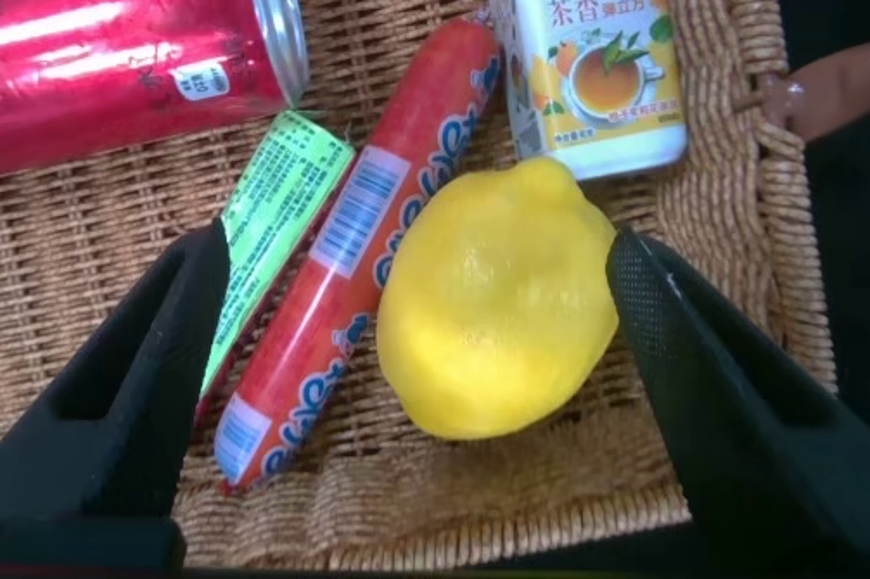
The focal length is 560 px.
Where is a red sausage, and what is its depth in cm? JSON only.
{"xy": [353, 251], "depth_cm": 17.8}
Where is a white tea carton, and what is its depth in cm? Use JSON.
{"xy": [585, 61], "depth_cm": 16.2}
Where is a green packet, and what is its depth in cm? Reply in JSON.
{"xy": [272, 199], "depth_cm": 18.5}
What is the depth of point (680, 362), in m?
0.096
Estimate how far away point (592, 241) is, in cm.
14.6
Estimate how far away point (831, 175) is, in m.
0.203
